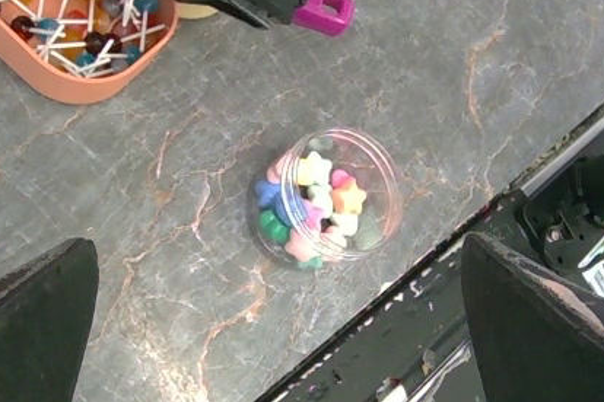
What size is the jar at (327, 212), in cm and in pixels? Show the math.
Real size ≈ 9.3 cm
Edges: (310, 136), (338, 261)
Size in the image = sqrt((338 - 310)^2 + (261 - 136)^2) = 128 px
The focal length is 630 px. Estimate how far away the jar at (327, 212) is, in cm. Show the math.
Depth = focal length * real size / size in the image = 630 * 9.3 / 128 = 45.8 cm
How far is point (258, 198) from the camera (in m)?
0.412
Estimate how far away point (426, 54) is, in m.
0.544
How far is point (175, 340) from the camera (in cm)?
36.9
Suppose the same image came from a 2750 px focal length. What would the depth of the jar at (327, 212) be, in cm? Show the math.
Depth = focal length * real size / size in the image = 2750 * 9.3 / 128 = 199.8 cm
